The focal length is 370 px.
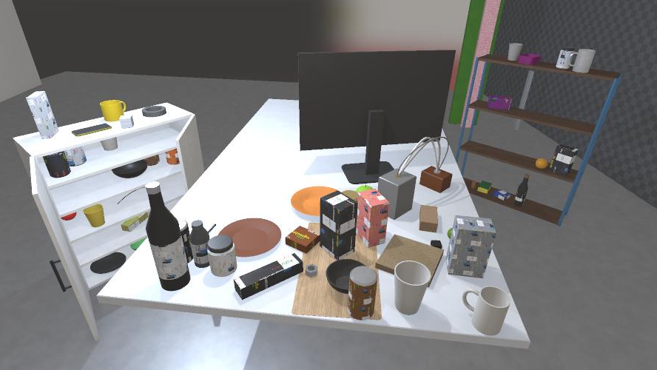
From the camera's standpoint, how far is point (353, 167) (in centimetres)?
161.4

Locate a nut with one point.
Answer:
(311, 272)

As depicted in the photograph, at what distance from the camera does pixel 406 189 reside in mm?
1268

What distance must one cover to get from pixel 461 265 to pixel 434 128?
0.685 metres

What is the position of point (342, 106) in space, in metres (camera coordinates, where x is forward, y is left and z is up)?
(1.418, -0.052, 0.296)

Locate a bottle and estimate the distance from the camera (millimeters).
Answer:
(199, 244), 1028 millimeters

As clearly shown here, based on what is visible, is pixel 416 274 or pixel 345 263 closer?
pixel 416 274

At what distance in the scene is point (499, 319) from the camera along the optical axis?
0.859m

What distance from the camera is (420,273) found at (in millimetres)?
939

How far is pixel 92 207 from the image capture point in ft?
5.911

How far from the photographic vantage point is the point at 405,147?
1.835 m

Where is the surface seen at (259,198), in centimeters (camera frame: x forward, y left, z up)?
(139.9, 25.8, -5.1)

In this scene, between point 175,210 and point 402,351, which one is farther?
point 402,351

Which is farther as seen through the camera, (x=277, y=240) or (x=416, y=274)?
(x=277, y=240)

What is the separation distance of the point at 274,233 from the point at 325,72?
1.964 feet

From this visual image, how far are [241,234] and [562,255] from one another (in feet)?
6.162

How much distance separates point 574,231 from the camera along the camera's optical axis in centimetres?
233.3

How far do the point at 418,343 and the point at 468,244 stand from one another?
0.798 m

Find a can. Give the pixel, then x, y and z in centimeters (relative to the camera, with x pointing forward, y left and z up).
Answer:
[362, 292], at (86.7, -7.8, -24.9)

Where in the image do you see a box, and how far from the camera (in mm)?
(409,251), 1115 mm

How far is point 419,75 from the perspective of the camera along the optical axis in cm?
142.0
